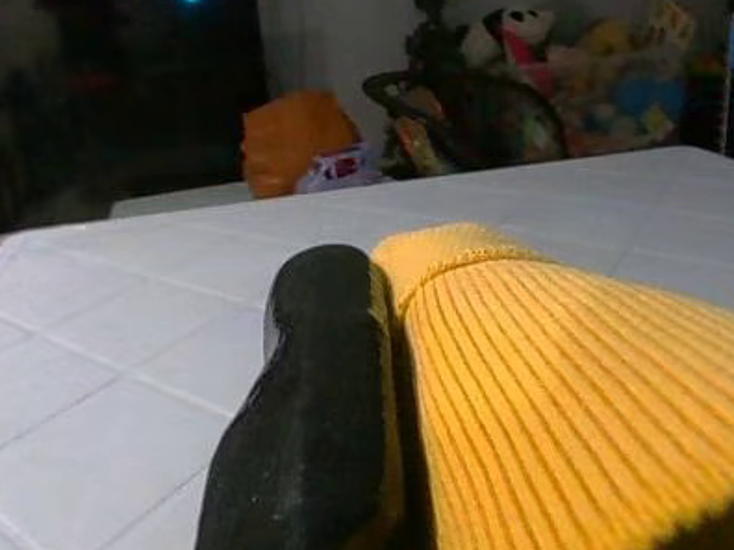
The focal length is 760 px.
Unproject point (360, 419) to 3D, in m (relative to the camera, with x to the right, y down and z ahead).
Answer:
(-0.001, 0.012, 0.064)

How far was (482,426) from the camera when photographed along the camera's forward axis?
61 mm

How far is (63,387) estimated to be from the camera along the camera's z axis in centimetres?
43.2

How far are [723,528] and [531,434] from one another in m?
0.04

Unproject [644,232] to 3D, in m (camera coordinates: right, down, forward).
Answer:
(0.227, -0.035, 0.625)

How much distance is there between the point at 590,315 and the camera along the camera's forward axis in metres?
0.07

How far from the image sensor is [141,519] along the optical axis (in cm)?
31.7

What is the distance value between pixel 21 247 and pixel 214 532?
0.75 metres

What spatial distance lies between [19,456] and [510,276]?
0.36 metres

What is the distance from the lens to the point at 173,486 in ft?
1.10

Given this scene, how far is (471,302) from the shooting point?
73 mm

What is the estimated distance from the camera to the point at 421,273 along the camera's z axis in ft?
0.28

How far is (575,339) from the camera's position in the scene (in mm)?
62

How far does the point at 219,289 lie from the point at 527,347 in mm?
514

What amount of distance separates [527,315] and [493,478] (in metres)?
0.02

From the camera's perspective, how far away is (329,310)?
76 mm

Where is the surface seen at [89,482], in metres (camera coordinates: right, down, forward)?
(-0.126, 0.095, 0.344)
